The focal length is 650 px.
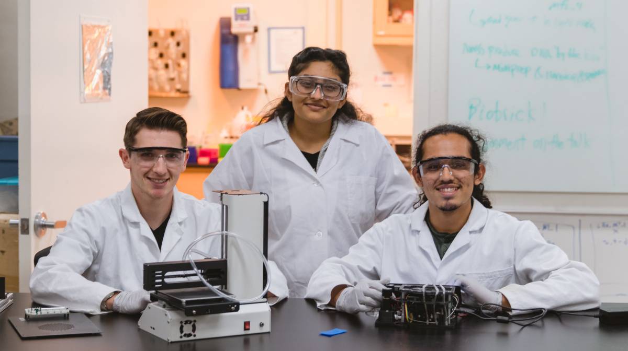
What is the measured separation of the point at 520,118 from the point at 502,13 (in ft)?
1.42

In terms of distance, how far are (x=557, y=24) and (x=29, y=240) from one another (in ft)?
7.09

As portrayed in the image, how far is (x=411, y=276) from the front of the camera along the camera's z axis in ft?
6.15

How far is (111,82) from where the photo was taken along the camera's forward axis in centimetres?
274

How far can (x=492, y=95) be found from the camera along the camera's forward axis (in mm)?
2658

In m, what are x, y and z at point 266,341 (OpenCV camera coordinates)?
(-0.10, 0.35, 1.38)

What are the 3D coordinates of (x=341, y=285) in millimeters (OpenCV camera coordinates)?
(74, 292, 1723)

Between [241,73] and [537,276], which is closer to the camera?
[537,276]

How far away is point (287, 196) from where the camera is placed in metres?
2.25

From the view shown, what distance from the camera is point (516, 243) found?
1.85 meters

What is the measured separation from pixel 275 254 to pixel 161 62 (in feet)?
9.93

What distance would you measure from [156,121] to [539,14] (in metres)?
1.65

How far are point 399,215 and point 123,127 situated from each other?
143cm

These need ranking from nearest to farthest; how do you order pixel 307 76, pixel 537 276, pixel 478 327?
pixel 478 327 → pixel 537 276 → pixel 307 76

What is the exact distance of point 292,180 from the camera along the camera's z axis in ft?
7.43

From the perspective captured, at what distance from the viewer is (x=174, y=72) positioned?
191 inches

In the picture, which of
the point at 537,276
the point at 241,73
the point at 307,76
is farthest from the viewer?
the point at 241,73

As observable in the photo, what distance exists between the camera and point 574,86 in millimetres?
2639

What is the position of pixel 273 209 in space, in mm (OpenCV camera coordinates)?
(-140, 117, 2252)

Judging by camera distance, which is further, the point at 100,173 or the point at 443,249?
the point at 100,173

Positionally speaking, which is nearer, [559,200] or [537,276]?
[537,276]

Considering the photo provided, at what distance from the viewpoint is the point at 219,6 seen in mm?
5004

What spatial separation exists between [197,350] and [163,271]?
20cm
